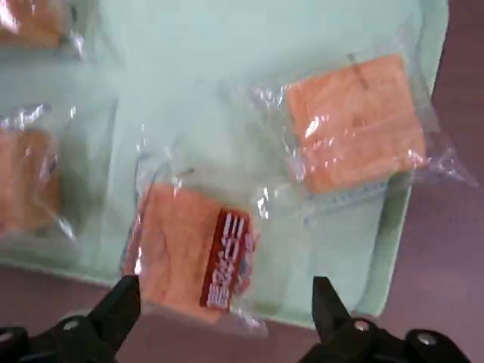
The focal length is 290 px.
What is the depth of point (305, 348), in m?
0.234
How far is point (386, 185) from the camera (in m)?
0.221
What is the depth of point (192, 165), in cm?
23.1
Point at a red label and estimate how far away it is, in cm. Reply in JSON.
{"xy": [228, 252], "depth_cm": 17.5}
